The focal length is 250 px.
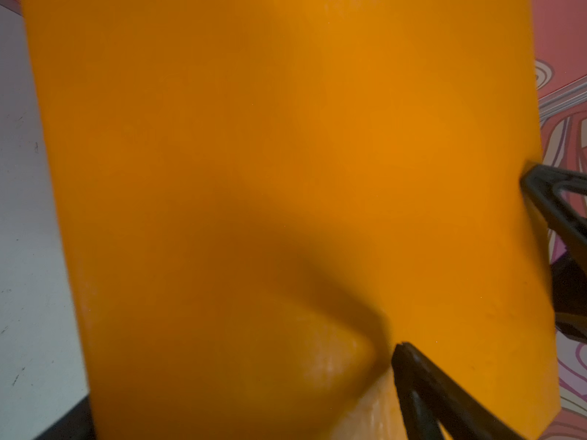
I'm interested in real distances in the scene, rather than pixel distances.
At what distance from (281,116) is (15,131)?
0.474 meters

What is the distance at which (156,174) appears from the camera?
5.8 centimetres

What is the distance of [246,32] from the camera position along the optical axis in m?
0.067

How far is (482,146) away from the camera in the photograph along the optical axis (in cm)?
13.1

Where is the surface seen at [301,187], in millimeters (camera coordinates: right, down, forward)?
(2, -10, 78)

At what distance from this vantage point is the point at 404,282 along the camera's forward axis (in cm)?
9.9

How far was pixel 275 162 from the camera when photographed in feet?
0.240

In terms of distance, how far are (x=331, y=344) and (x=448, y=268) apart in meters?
0.067

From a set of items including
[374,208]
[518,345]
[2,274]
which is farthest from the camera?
[2,274]

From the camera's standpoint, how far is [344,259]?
0.086m

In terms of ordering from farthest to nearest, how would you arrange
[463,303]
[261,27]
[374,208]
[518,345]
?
[518,345] > [463,303] > [374,208] > [261,27]

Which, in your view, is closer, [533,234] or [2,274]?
[533,234]

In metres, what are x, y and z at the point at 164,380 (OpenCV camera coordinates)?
(-0.033, 0.038, 0.060)

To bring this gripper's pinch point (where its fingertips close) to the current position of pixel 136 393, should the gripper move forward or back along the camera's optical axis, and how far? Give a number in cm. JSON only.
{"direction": "back", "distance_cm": 3.9}

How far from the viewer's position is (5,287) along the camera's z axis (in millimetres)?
273

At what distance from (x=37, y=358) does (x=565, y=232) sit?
0.504m

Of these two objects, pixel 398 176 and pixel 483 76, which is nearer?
pixel 398 176

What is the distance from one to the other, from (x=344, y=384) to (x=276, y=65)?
0.097 metres

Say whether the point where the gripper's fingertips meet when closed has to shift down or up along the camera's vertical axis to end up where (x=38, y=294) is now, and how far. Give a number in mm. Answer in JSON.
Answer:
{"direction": "down", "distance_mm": 40}

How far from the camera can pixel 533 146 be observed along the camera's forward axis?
16.2cm

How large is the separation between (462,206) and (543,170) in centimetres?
8.7

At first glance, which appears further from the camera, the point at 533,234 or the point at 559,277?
the point at 559,277

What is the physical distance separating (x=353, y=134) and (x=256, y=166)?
0.038 metres

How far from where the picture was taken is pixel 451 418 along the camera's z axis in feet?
0.227

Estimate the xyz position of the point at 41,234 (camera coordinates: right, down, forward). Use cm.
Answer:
(-34.3, 1.8, 30.7)

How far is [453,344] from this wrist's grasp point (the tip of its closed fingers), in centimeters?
7.8

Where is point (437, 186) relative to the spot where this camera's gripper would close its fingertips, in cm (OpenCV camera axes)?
(6.9, -6.3, 1.6)
